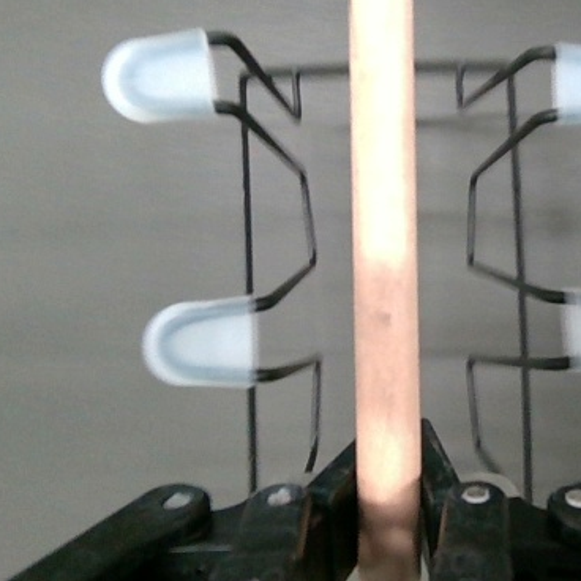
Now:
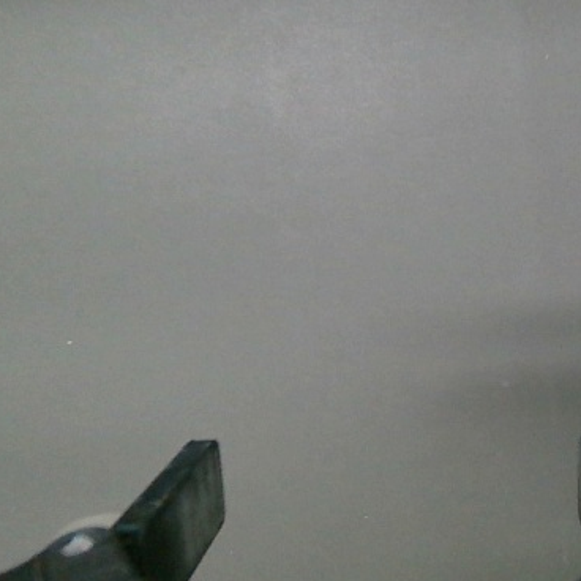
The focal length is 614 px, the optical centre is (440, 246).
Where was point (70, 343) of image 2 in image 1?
out of view
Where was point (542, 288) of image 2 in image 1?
hidden
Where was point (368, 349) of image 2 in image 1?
hidden
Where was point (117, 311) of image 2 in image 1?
out of view
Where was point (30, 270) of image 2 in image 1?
out of view
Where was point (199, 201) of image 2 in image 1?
out of view
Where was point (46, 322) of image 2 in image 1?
out of view
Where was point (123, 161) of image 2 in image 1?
out of view
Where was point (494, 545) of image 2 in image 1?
out of view
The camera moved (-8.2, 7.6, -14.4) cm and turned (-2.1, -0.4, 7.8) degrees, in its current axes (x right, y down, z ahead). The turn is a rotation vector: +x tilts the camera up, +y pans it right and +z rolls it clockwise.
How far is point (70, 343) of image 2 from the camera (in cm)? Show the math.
Match in image 1: out of view, so can't triangulate
Depth by eye ≈ 55.9 cm
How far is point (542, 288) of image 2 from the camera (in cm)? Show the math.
Match in image 1: hidden, so can't triangulate
Depth by eye ≈ 55.1 cm
